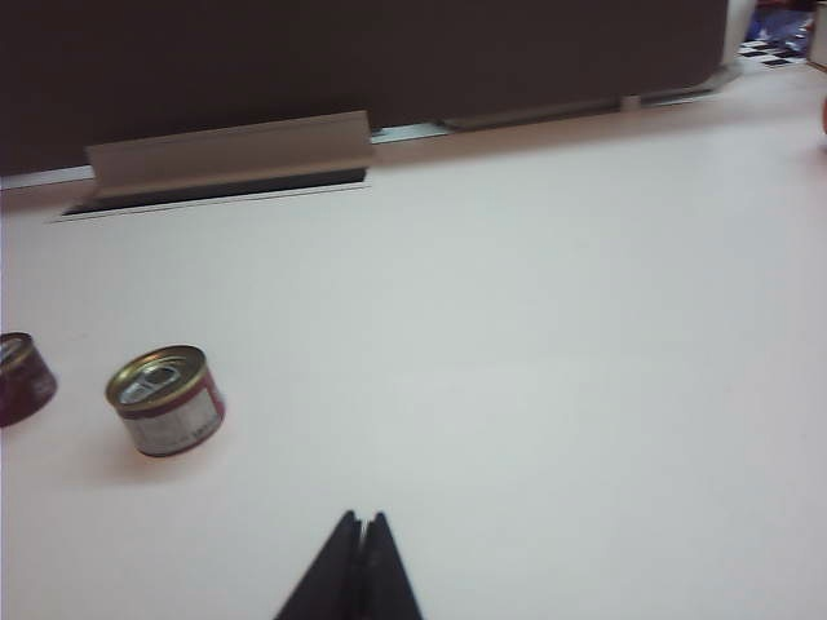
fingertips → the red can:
365 millimetres
